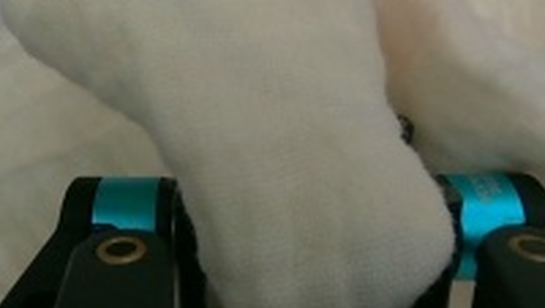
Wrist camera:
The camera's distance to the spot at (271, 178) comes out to 7.1cm.
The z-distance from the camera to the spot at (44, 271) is 7.0cm.
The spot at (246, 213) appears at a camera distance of 7.0cm.
